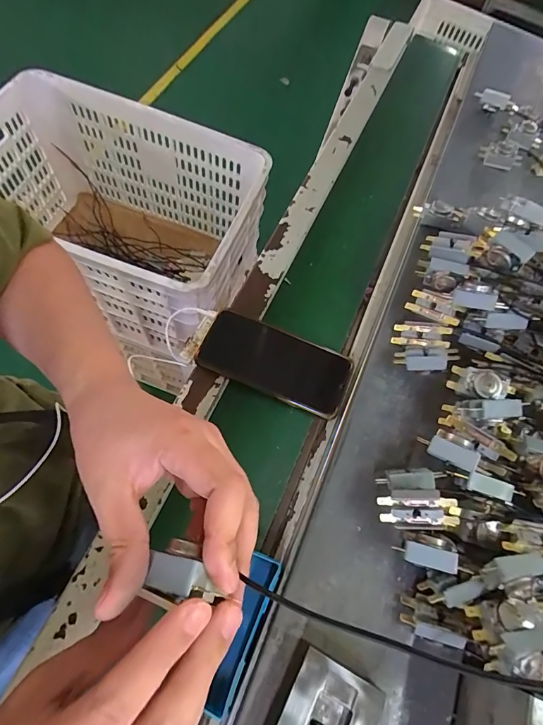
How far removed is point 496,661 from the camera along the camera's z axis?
0.881ft

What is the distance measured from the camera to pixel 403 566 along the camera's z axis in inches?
13.69

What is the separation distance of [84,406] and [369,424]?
26.8 centimetres

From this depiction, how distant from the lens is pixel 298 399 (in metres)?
0.418

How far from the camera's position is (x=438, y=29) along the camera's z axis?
3.452 feet

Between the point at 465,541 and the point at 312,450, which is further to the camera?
the point at 312,450

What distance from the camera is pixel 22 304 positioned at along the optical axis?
0.307 m

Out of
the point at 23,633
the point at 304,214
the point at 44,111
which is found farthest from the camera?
the point at 44,111

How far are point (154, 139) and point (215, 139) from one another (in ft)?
0.454

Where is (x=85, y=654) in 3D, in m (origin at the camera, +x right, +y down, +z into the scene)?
(-0.083, 0.131, 0.179)

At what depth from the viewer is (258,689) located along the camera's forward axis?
0.989ft

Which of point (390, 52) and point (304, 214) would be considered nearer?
point (304, 214)

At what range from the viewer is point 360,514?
1.191 ft

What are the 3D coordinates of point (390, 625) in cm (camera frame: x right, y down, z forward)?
(9.9, 21.9, 33.1)

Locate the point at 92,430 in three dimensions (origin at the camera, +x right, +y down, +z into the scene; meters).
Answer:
(-0.097, 0.037, 0.215)

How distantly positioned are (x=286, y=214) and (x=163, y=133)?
41.4cm

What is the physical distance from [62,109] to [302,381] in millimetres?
765

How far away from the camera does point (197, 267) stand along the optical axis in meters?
0.858

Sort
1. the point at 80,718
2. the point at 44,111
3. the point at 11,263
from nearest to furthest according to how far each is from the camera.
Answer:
1. the point at 80,718
2. the point at 11,263
3. the point at 44,111

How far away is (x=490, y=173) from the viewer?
0.574m

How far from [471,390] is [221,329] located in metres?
0.256

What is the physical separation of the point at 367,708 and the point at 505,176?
0.648 meters

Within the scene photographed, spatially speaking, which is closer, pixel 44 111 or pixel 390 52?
pixel 390 52
